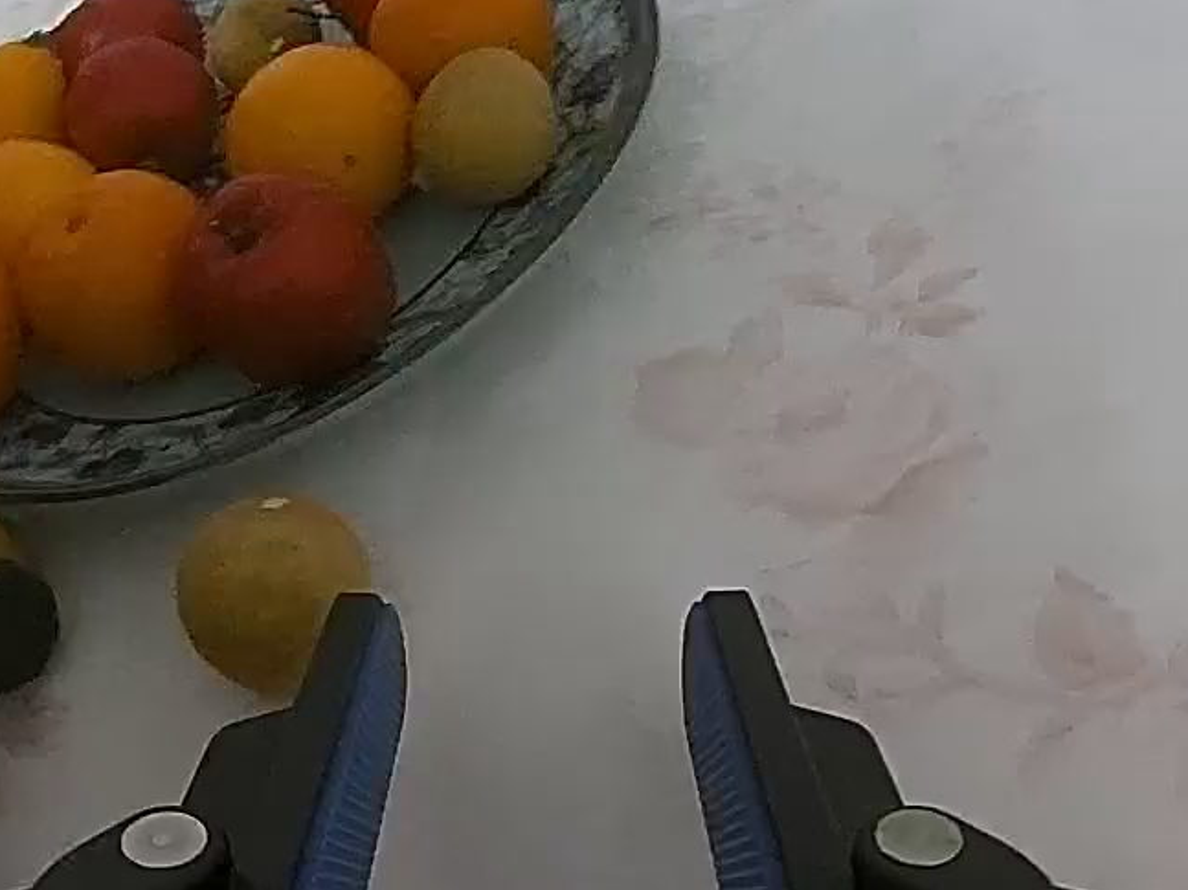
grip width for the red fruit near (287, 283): 32 mm
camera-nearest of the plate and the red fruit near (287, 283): the red fruit
